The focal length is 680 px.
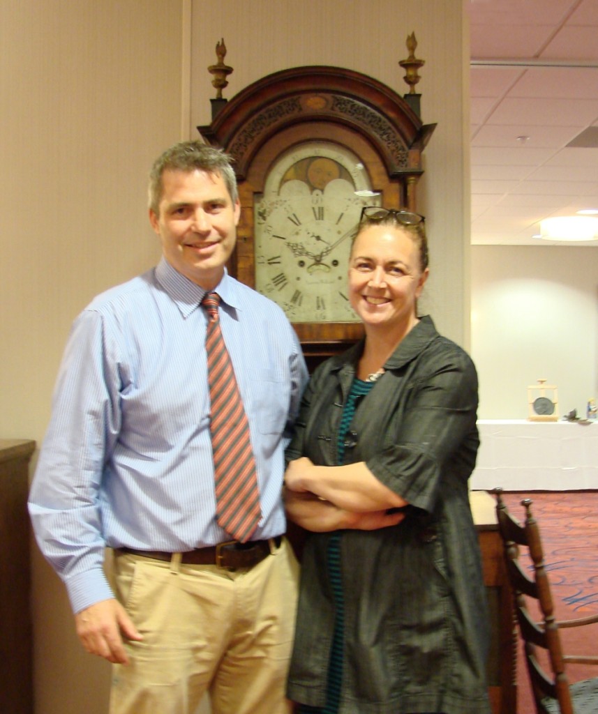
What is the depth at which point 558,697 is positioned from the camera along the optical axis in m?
1.66

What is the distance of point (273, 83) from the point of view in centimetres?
180

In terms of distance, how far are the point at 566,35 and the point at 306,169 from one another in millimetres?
2074

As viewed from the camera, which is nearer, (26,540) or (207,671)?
(207,671)

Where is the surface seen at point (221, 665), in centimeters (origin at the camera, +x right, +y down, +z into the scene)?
(-17, 68, 150)

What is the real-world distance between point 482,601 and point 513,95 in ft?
11.1

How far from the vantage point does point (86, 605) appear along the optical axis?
131cm

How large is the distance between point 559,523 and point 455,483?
4.96 m

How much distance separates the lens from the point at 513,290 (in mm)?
8703

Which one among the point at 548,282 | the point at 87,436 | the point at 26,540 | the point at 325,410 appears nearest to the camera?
the point at 87,436

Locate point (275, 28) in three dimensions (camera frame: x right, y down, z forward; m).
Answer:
(-0.07, -1.00, 2.05)

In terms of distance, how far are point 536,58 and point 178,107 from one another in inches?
88.2

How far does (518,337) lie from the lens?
869 centimetres

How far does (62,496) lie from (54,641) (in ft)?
3.40

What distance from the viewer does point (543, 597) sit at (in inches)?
64.1

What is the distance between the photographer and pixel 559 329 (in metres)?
8.70

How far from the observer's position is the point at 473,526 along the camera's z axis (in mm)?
1477

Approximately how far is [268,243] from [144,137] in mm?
584

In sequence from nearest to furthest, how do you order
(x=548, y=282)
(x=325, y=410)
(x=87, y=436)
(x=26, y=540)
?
(x=87, y=436) < (x=325, y=410) < (x=26, y=540) < (x=548, y=282)

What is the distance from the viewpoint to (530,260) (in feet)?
28.8

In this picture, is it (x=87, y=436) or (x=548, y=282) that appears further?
(x=548, y=282)

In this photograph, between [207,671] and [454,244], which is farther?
[454,244]

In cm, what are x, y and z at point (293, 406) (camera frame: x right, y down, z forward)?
(-1, 12, 168)
